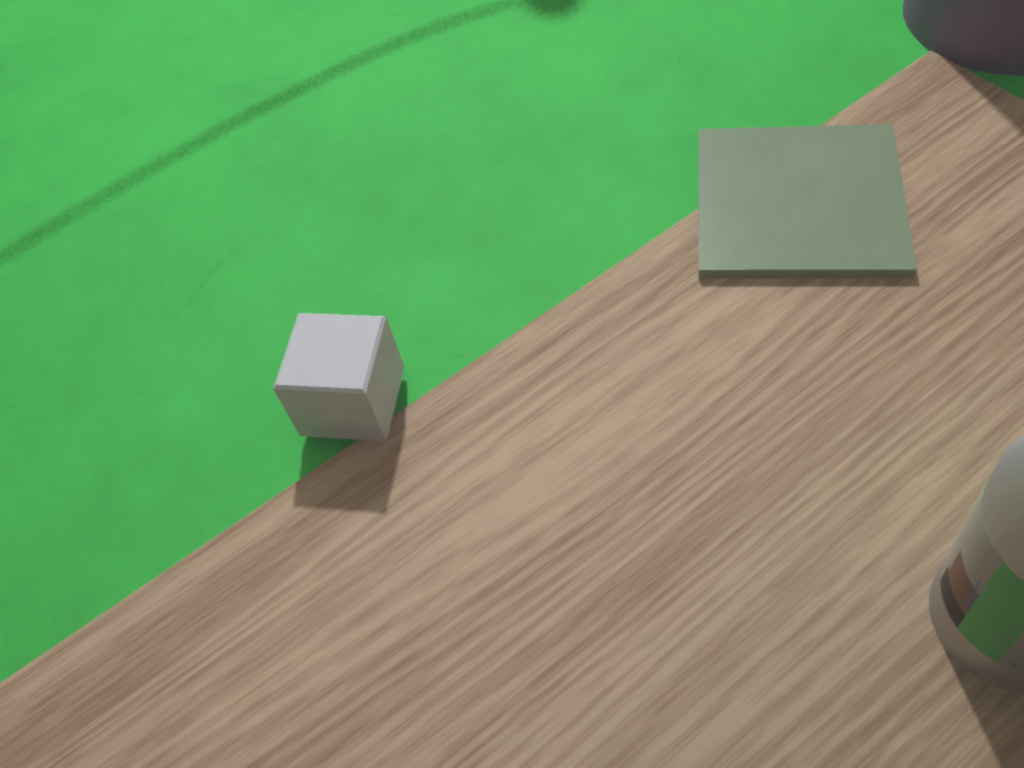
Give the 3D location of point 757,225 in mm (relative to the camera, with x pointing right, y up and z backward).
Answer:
(92, 59, -369)

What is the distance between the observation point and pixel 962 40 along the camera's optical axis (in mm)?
407

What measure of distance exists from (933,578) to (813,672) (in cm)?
4.7

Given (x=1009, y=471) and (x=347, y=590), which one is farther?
(x=347, y=590)

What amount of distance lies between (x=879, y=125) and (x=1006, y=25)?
65mm

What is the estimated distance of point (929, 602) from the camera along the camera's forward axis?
0.933 feet

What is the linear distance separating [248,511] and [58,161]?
22.3cm

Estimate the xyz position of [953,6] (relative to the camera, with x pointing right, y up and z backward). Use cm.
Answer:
(18.0, 15.4, -40.1)

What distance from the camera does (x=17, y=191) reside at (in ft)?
1.460

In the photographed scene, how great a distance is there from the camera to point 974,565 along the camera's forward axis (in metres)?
0.245

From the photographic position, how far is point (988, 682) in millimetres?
270

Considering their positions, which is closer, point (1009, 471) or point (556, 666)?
point (1009, 471)

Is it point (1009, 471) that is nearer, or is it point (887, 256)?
point (1009, 471)

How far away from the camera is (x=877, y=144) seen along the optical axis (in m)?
0.385

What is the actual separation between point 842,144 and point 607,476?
17.2cm

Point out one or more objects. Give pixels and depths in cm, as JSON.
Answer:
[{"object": "block", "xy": [340, 376], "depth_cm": 31.9}]

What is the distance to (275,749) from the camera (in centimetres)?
28.4

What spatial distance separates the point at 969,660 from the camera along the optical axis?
0.269 meters
